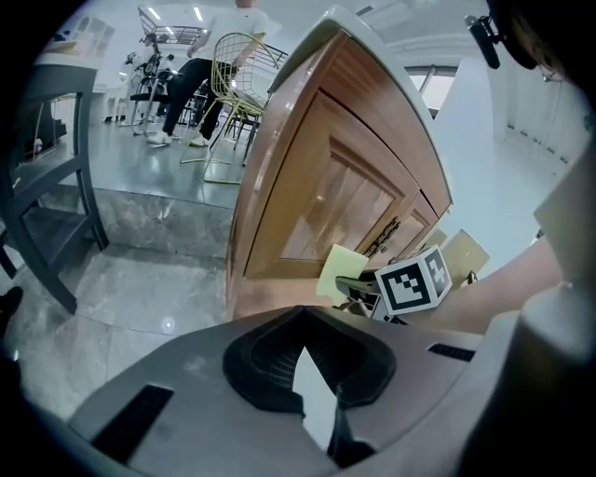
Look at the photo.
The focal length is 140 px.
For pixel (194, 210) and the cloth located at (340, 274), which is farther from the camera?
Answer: Pixel (194, 210).
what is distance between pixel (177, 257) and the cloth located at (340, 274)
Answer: About 72.2 centimetres.
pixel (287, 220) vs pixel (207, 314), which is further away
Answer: Pixel (207, 314).
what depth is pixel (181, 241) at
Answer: About 52.7 centimetres.
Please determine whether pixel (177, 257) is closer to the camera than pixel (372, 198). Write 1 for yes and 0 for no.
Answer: 0
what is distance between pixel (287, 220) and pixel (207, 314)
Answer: About 54.4 centimetres.
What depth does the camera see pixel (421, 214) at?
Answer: About 30.4 centimetres.
